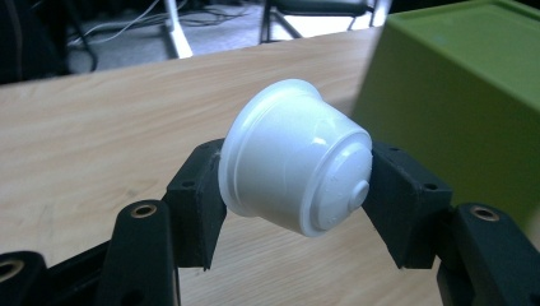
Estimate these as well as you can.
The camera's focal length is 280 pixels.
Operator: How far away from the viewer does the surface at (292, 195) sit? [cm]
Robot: I'd estimate 8.0 cm.
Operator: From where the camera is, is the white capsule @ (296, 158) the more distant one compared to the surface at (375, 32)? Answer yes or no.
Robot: no
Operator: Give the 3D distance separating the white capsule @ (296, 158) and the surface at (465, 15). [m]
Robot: Looks like 0.227 m.
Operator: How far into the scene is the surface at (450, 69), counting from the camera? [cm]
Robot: The depth is 16.8 cm.
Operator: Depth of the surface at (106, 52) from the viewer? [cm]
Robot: It's 129.7 cm away.
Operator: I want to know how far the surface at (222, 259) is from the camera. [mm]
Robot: I'd say 193 mm.
